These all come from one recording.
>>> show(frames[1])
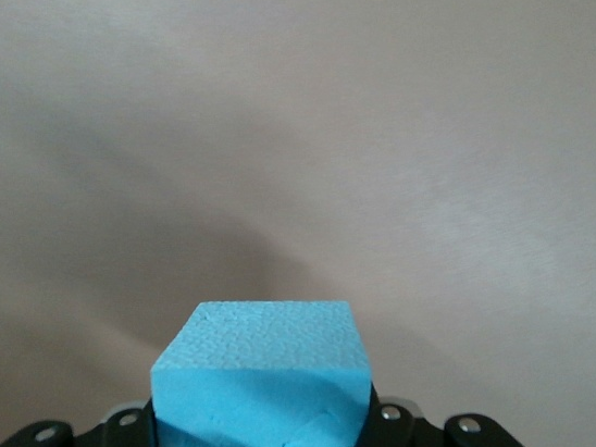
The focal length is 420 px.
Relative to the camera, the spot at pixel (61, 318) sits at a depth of 236 millimetres.
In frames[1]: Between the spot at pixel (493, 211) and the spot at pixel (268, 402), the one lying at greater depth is the spot at pixel (493, 211).
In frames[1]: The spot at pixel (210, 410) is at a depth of 109 millimetres.
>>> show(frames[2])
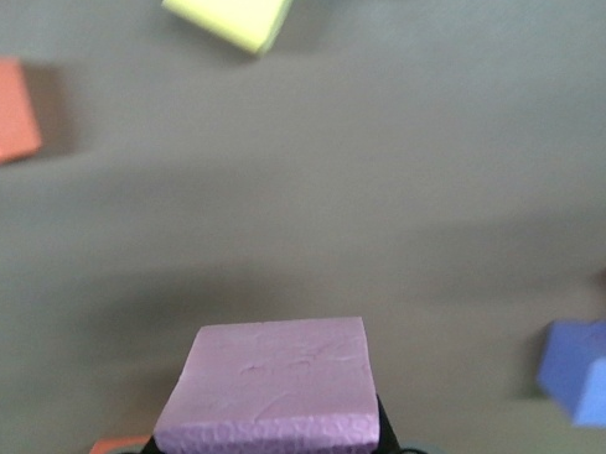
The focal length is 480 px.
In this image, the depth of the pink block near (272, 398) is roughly 129 millimetres.
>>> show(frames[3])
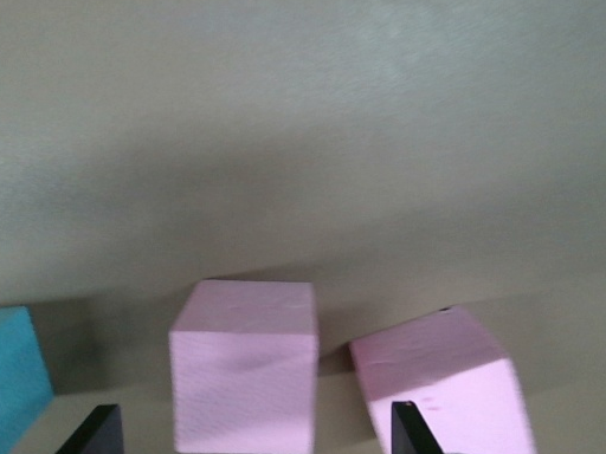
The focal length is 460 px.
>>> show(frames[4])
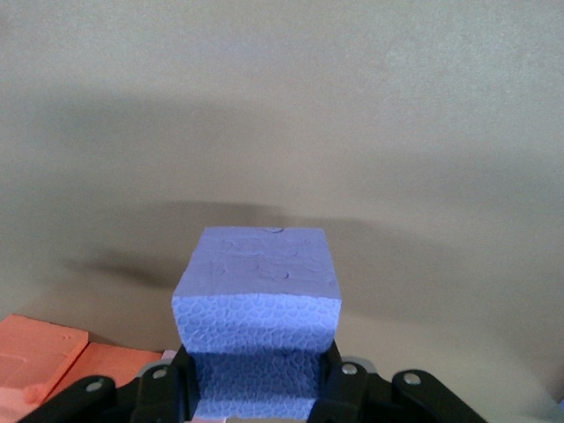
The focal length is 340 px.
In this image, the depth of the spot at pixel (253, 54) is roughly 195 millimetres.
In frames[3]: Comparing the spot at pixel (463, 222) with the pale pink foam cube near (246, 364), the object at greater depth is the spot at pixel (463, 222).
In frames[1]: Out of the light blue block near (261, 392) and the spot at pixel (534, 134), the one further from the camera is the spot at pixel (534, 134).
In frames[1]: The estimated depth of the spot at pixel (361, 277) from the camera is 226 millimetres.
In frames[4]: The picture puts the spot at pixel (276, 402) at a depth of 132 millimetres.
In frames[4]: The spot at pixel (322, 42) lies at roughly 192 millimetres from the camera.
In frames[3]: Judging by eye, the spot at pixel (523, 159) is 231 millimetres from the camera.
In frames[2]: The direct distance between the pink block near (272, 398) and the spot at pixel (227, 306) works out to 266 millimetres.
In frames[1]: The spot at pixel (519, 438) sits 233 millimetres from the camera.
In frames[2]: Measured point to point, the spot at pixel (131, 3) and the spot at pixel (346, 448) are 316 millimetres apart.
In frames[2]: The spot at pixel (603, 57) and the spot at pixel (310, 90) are 208 millimetres apart.
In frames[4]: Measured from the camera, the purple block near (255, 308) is 117 millimetres away.
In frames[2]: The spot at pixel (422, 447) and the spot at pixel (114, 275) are 310 millimetres apart.
